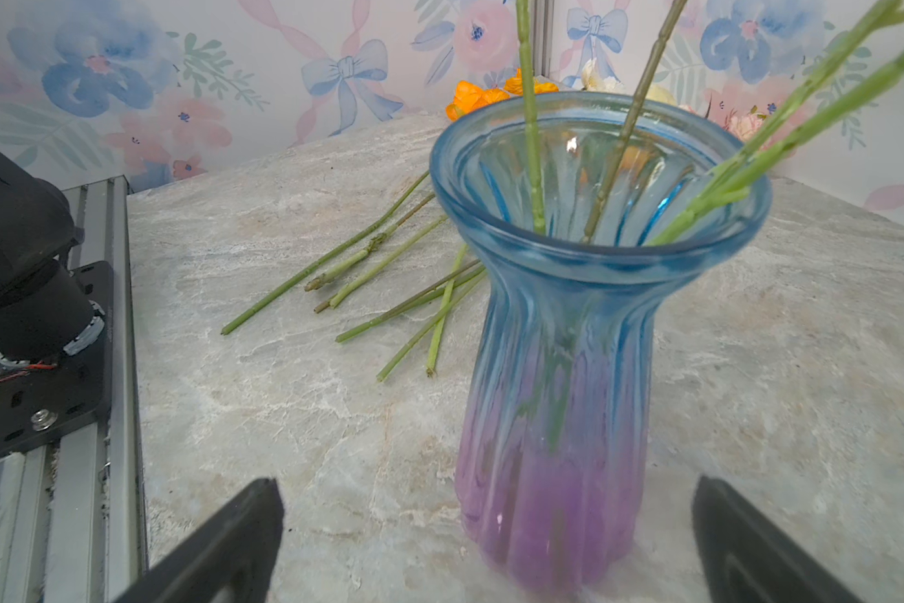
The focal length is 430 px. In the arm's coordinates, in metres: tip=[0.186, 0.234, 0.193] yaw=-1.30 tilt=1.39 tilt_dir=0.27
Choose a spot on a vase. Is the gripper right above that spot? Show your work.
Vase: at (557, 291)
Spot straight below the gripper: below the image
Offset right in the image ≈ 0.021 m
Offset up in the image ≈ 0.045 m
Image right, in the arm's axes = (cos(yaw), sin(yaw)) = (cos(-1.30), sin(-1.30)) = (0.267, -0.964)
Image up, in the arm's axes = (-sin(yaw), cos(yaw)) = (0.964, 0.267)
Move = offset right · image right + offset up · image up = 0.021 · (0.267, -0.964) + 0.045 · (0.964, 0.267) = (0.049, -0.008) m
New position = tip + move = (0.186, 0.234) + (0.049, -0.008) = (0.235, 0.226) m
Length of the move = √(0.049² + (-0.008)²) = 0.050 m
Lined up (within 0.02 m)? 0.050 ≥ 0.02, so no
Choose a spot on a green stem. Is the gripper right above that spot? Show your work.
Green stem: at (388, 213)
Spot straight below the gripper: below the image
Offset right in the image ≈ -0.112 m
Offset up in the image ≈ 0.392 m
Image right, in the arm's axes = (cos(yaw), sin(yaw)) = (cos(-1.30), sin(-1.30)) = (0.267, -0.964)
Image up, in the arm's axes = (-sin(yaw), cos(yaw)) = (0.964, 0.267)
Move = offset right · image right + offset up · image up = -0.112 · (0.267, -0.964) + 0.392 · (0.964, 0.267) = (0.348, 0.213) m
New position = tip + move = (0.186, 0.234) + (0.348, 0.213) = (0.534, 0.447) m
Length of the move = √(0.348² + 0.213²) = 0.408 m
Lined up (within 0.02 m)? 0.408 ≥ 0.02, so no
